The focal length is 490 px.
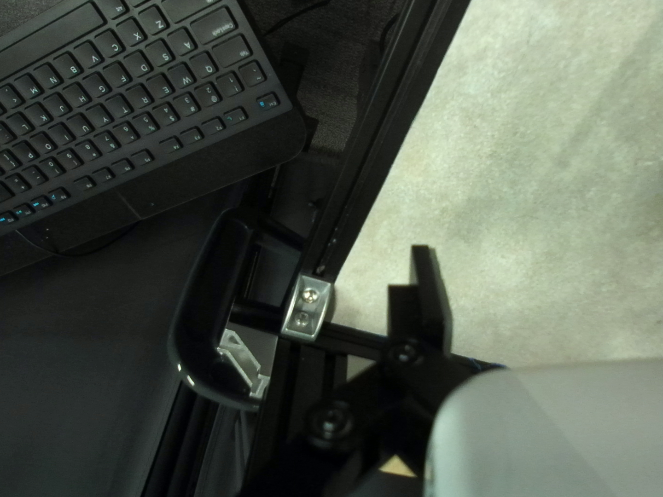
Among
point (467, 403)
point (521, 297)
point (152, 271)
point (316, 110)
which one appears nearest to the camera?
point (467, 403)

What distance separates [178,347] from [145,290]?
0.457 meters

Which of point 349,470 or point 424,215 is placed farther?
point 424,215

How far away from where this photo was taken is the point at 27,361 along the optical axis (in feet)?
2.052

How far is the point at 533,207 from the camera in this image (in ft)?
0.753

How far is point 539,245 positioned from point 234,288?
199mm

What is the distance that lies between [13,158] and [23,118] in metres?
0.041

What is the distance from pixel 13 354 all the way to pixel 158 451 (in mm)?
219

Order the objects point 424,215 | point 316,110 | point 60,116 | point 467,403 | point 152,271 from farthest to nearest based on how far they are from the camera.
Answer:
point 316,110 → point 152,271 → point 60,116 → point 424,215 → point 467,403

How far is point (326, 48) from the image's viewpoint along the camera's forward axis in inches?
41.06

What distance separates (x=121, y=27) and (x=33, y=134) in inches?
4.80

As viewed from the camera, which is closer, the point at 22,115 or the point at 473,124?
the point at 473,124

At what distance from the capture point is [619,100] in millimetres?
194

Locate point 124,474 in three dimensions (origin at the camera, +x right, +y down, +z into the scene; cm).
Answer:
(-23.0, 25.3, 56.9)

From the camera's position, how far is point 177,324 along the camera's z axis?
0.993 feet

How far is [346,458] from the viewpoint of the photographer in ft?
0.306

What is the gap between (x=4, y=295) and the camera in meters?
0.666

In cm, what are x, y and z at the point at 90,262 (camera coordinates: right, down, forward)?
(-34.0, 2.0, 72.5)

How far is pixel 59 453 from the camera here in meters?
0.572

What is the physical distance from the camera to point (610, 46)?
0.181 meters

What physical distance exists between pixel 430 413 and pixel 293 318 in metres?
0.178

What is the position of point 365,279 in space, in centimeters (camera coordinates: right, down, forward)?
(1.9, 1.7, 26.4)

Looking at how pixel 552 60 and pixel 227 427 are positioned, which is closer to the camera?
pixel 552 60
